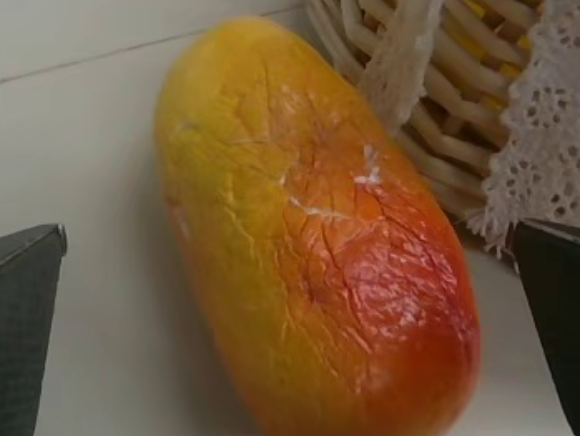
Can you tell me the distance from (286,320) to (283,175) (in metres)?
0.028

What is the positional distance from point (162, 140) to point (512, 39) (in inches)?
3.16

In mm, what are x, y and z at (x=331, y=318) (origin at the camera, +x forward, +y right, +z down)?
(108, 6, 16)

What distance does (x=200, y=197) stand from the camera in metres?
0.126

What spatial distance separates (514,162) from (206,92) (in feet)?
0.229

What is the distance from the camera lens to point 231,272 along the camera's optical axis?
11.7 centimetres

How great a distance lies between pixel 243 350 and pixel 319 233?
0.079 ft

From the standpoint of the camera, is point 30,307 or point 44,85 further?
point 44,85

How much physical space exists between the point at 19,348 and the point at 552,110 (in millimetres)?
115

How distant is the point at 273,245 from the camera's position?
0.115m

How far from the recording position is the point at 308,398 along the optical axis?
10.6cm

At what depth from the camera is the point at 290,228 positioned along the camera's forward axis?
0.116m

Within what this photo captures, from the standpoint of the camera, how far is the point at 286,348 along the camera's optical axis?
0.108 m

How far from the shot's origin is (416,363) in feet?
0.352

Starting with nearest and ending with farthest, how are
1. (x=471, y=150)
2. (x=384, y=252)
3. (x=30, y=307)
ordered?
(x=30, y=307) → (x=384, y=252) → (x=471, y=150)

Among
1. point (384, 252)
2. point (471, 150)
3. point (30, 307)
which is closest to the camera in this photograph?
point (30, 307)

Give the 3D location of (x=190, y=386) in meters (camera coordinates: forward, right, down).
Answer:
(0.127, -0.019, 0.033)

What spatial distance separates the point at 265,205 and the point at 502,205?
6.6cm

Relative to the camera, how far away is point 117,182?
0.162 meters

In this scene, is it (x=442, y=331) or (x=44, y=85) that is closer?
(x=442, y=331)

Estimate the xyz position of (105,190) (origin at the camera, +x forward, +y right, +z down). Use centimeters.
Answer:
(16.0, -4.6, -0.7)

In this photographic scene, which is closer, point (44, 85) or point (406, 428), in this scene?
point (406, 428)

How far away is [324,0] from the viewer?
210 millimetres
